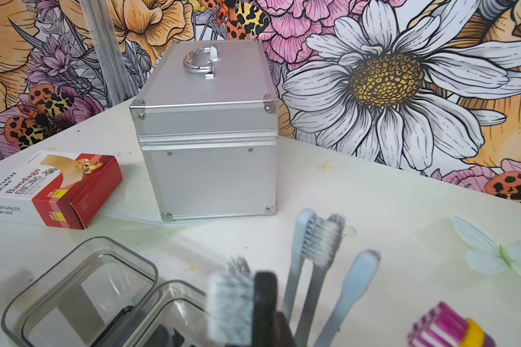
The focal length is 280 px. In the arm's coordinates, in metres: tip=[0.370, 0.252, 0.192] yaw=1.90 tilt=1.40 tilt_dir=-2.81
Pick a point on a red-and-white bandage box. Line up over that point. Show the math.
Red-and-white bandage box: pixel (57, 186)
Spot straight below the gripper: (259, 324)
Gap right in the image ≈ -0.275 m
Gap up in the image ≈ 0.234 m
Image right, in the arm's axes = (cos(yaw), sin(yaw)) = (cos(1.90), sin(1.90)) = (-0.323, 0.946)
Image up, in the arm's axes = (-sin(yaw), cos(yaw)) = (-0.946, -0.323)
Move = gap right × image right + gap up × image up = -0.275 × (-0.323, 0.946) + 0.234 × (-0.946, -0.323) = (-0.133, -0.336) m
Target = tip + move = (0.370, 0.252) + (-0.133, -0.336) = (0.237, -0.084) m
Length of the move = √((-0.133)² + (-0.336)²) = 0.361 m
Lined up to begin with (within 0.02 m)? 0.361 ≥ 0.02, so no
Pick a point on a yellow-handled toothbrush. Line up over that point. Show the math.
Yellow-handled toothbrush: pixel (440, 345)
Spot straight below the gripper: (259, 324)
Gap right in the image ≈ 0.064 m
Gap up in the image ≈ -0.002 m
Image right, in the arm's axes = (cos(yaw), sin(yaw)) = (cos(1.90), sin(1.90)) = (-0.323, 0.946)
Image up, in the arm's axes = (-sin(yaw), cos(yaw)) = (-0.946, -0.323)
Move = gap right × image right + gap up × image up = 0.064 × (-0.323, 0.946) + (-0.002) × (-0.946, -0.323) = (-0.019, 0.061) m
Target = tip + move = (0.370, 0.252) + (-0.019, 0.061) = (0.351, 0.313) m
Length of the move = √((-0.019)² + 0.061²) = 0.064 m
Lined up to begin with (within 0.02 m)? 0.064 ≥ 0.02, so no
